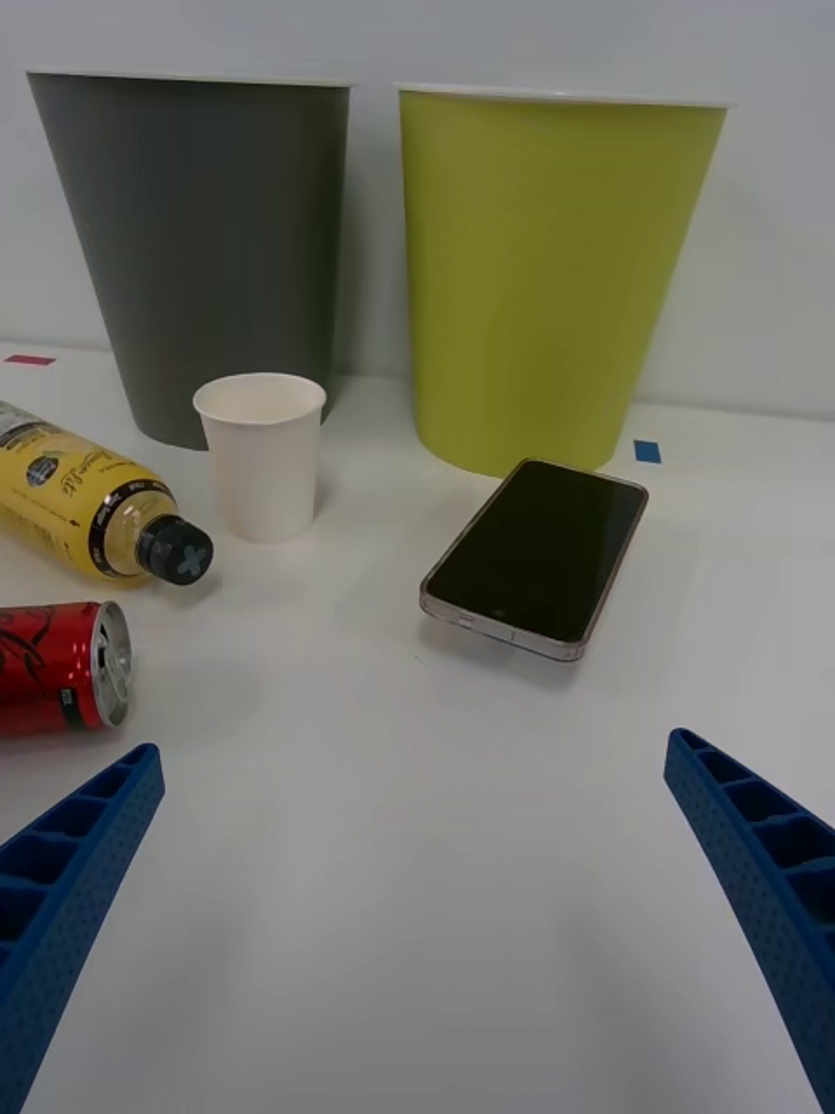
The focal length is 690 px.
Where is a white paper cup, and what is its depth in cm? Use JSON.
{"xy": [265, 446], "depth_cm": 36.1}
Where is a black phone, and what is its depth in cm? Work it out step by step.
Position in the image: (543, 559)
Opposite edges: (470, 523), (613, 583)
Apparent size = √((613 − 470)² + (583 − 523)²) = 155 px
True size ≈ 8.0 cm
Depth = focal length × true size ÷ apparent size = 690 × 8.0 ÷ 155 = 35.6 cm
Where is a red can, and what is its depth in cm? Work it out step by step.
Position in the image: (53, 667)
Opposite edges: (65, 604), (65, 730)
Apparent size = 730 − 604 = 126 px
True size ≈ 4.9 cm
Depth = focal length × true size ÷ apparent size = 690 × 4.9 ÷ 126 = 26.8 cm
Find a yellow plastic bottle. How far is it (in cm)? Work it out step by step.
Position in the image: (91, 509)
Opposite edges: (66, 561), (118, 455)
Apparent size = √((118 − 66)² + (561 − 455)²) = 118 px
True size ≈ 6.0 cm
Depth = focal length × true size ÷ apparent size = 690 × 6.0 ÷ 118 = 35.1 cm
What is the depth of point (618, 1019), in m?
0.206
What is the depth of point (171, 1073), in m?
0.190
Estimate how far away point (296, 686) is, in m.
0.314
